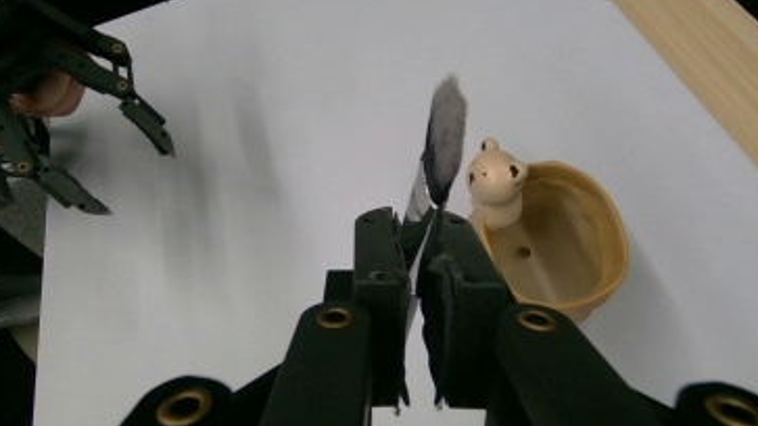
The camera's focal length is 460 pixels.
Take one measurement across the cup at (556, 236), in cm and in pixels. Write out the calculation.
True size ≈ 7.3 cm
Endpoints: (473, 206), (628, 263)
Size in the image = sqrt((628 - 473)^2 + (263 - 206)^2) = 165 px
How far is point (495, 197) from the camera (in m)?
0.21
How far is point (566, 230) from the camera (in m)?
0.27
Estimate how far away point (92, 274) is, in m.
0.34
